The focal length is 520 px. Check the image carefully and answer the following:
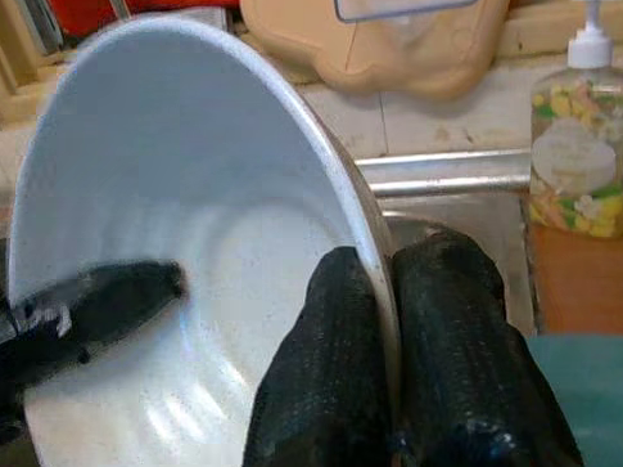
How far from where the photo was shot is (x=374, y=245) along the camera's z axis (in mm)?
81

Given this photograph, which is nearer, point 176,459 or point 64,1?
point 176,459

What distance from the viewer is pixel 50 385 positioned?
200 millimetres

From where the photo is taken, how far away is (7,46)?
0.645m

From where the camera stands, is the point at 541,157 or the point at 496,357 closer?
the point at 496,357

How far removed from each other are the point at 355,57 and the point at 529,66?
163 millimetres

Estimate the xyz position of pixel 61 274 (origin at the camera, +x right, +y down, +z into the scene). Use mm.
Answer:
(-93, 15, 198)

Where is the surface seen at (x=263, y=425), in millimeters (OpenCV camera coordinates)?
(-6, 23, 63)

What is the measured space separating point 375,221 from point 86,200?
0.138m

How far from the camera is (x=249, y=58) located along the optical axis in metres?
0.098

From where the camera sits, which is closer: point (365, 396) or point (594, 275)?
point (365, 396)

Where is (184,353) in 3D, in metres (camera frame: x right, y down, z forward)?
(-0.048, 0.045, 0.200)

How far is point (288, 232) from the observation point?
16.2 centimetres

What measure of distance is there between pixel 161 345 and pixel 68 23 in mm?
507

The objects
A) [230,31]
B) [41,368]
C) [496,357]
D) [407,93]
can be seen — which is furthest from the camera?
[230,31]

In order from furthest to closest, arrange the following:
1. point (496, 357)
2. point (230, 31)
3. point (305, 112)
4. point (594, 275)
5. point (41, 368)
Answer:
point (230, 31) > point (594, 275) > point (41, 368) > point (305, 112) > point (496, 357)

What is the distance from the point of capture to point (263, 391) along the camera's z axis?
0.220 feet

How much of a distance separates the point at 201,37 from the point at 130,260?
11.4 centimetres

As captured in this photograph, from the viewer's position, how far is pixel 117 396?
0.661ft

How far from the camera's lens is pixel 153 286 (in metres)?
0.195

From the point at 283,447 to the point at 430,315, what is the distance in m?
0.025

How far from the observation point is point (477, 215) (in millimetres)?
442

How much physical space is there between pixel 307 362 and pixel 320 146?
0.037 metres
